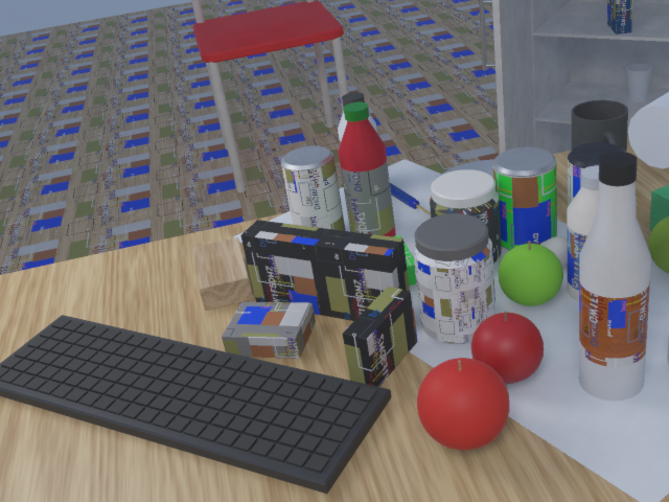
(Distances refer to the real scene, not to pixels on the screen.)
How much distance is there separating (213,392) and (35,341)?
25.5cm

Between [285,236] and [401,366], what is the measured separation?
0.639 feet

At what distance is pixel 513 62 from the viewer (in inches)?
76.47

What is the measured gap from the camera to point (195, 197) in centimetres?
272.6

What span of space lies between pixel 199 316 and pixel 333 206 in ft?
0.706

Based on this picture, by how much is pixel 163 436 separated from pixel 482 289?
34.0 centimetres

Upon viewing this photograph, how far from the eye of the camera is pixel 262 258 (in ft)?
3.096

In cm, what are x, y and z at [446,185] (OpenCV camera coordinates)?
(13.0, -7.6, 95.9)

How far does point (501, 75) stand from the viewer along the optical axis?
71.76 inches

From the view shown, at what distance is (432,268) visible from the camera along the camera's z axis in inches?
32.29

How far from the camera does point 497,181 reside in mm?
971

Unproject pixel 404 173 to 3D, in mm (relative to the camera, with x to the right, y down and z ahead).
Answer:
(103, -116, 1236)

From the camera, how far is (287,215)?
1.171 meters

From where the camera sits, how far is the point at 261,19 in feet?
8.986

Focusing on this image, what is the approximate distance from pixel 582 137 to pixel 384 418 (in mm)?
507

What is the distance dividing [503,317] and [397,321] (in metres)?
0.107

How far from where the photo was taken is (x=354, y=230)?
1.062m

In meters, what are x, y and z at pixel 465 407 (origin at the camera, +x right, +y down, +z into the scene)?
(0.109, 0.130, 0.691)
